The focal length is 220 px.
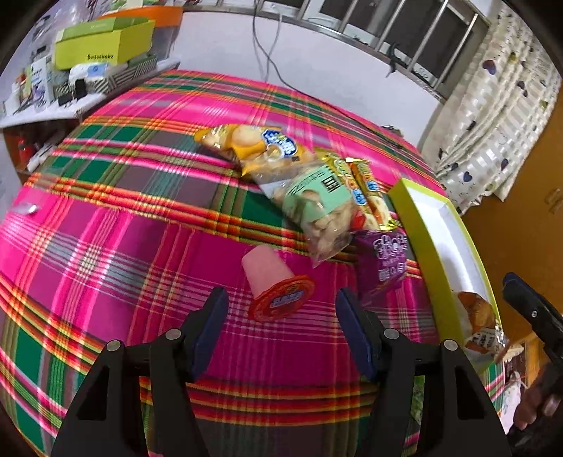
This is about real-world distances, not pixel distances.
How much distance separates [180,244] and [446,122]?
2.954 feet

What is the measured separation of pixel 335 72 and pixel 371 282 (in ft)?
2.391

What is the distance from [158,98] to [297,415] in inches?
18.07

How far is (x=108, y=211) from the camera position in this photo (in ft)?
0.476

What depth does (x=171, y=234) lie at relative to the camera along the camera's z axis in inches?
6.10

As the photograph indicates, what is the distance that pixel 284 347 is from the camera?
0.439 ft

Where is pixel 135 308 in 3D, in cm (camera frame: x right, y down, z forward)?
(-9.6, 4.9, 11.6)

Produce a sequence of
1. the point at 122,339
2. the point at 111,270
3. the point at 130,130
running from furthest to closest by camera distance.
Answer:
the point at 130,130 → the point at 111,270 → the point at 122,339

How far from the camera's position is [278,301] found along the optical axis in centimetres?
12.4

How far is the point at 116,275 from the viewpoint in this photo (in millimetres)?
122

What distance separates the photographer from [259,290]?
0.390 feet

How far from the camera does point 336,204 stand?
0.495ft

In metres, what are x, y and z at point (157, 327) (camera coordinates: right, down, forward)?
(-0.079, 0.059, 0.115)

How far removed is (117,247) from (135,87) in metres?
0.397

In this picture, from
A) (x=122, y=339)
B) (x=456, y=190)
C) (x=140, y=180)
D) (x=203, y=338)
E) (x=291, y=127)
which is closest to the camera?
(x=203, y=338)

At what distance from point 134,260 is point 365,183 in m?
0.260

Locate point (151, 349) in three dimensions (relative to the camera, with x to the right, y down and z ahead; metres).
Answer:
(-0.050, 0.045, 0.066)

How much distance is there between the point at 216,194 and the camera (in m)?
0.191

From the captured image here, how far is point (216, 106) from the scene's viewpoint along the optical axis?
0.983 ft

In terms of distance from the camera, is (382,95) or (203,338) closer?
(203,338)

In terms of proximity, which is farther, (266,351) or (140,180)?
(140,180)

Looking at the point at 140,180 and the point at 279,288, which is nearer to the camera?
the point at 279,288

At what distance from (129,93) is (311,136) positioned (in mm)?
366
